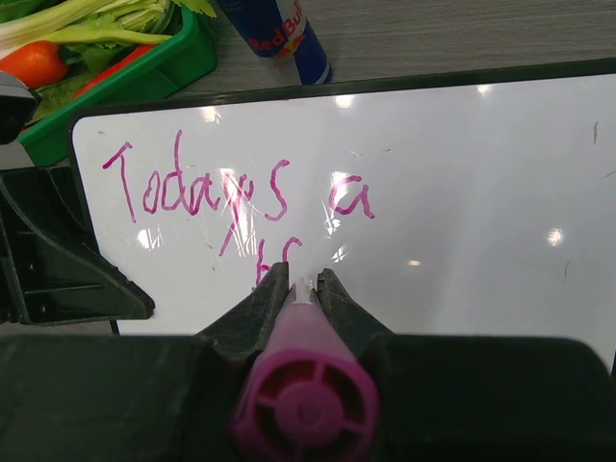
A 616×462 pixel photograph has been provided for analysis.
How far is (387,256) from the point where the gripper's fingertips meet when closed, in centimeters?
5.5

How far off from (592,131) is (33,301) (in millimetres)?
315

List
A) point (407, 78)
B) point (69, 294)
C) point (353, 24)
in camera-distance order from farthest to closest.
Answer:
point (353, 24), point (69, 294), point (407, 78)

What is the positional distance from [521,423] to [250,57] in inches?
17.27

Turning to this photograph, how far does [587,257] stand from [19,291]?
31.0 centimetres

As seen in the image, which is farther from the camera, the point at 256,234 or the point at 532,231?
the point at 256,234

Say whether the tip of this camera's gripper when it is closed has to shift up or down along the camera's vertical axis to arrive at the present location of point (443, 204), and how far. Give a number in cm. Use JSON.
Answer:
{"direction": "up", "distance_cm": 3.0}

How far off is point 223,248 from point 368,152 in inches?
3.84

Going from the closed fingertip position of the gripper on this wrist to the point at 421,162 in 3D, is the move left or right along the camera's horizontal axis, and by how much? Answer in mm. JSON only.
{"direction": "right", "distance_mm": 53}

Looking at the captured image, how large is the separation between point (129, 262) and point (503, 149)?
22.1cm

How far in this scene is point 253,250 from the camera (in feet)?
0.683

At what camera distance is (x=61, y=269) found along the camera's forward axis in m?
0.241

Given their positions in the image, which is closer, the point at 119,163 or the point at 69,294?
the point at 119,163

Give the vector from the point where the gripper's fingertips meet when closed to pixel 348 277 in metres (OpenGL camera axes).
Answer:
(0.023, -0.006, -0.045)

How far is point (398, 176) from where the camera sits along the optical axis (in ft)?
0.566

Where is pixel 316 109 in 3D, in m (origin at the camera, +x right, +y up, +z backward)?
(0.003, 0.057, -0.176)

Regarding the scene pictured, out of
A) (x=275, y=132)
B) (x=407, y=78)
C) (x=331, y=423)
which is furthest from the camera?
(x=275, y=132)

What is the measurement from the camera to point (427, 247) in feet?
0.583

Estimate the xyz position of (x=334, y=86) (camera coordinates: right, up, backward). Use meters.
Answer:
(0.011, 0.065, -0.170)

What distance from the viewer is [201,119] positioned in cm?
19.5

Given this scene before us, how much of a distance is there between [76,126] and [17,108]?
0.177 ft

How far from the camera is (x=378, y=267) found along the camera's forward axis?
0.188 m

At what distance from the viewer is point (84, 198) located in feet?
0.777

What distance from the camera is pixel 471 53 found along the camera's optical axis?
0.308 m

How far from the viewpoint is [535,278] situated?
16.7 centimetres

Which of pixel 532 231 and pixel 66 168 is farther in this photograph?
pixel 66 168

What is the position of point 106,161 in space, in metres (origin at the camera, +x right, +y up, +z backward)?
(-0.121, 0.041, -0.222)
